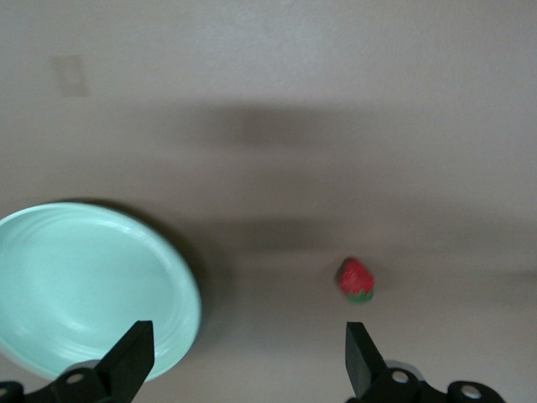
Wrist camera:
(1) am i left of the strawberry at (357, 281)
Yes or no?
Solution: yes
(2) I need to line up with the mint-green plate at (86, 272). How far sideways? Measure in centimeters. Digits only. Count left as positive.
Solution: 16.3
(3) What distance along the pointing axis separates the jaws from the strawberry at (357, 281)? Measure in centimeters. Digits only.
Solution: 13.0
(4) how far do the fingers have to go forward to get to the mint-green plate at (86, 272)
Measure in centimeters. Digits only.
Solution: 13.7
